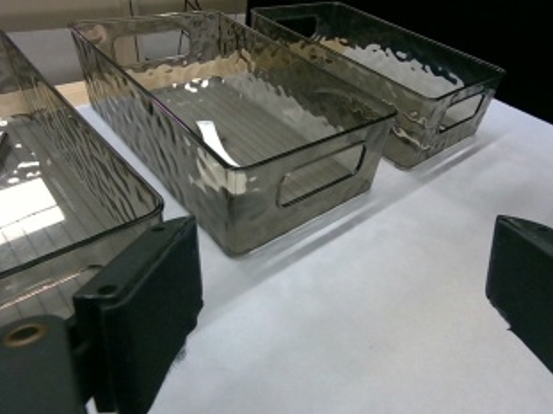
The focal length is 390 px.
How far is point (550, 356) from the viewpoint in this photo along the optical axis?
2.85 inches

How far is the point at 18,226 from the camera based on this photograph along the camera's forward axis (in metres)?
0.27

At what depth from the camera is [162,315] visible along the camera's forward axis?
0.08 m

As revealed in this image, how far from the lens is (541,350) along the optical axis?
75mm

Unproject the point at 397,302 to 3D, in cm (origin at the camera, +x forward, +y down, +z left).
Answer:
(25.0, 6.4, -8.1)

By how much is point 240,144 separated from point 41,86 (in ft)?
0.52

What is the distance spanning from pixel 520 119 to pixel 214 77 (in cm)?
39.7

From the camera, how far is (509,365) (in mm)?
219

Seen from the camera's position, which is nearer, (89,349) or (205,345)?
(89,349)

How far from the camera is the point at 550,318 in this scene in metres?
0.07

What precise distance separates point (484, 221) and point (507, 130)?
0.662ft

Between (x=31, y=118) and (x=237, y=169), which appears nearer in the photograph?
(x=237, y=169)

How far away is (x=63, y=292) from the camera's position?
0.18 meters

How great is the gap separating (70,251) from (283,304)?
0.411 ft

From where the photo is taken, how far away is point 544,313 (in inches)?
2.88

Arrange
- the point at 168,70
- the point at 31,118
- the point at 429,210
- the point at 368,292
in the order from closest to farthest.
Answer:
the point at 368,292 < the point at 429,210 < the point at 31,118 < the point at 168,70

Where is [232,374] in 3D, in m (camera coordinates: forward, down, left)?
(0.208, 0.089, 0.023)

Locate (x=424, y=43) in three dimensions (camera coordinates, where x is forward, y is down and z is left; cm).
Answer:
(45.4, -19.9, -18.0)

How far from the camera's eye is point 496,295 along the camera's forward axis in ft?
0.29

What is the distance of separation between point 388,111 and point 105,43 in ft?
0.91

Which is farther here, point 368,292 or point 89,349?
point 368,292

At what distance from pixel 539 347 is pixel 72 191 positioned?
30.9cm

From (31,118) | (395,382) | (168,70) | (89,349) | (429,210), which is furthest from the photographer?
(168,70)
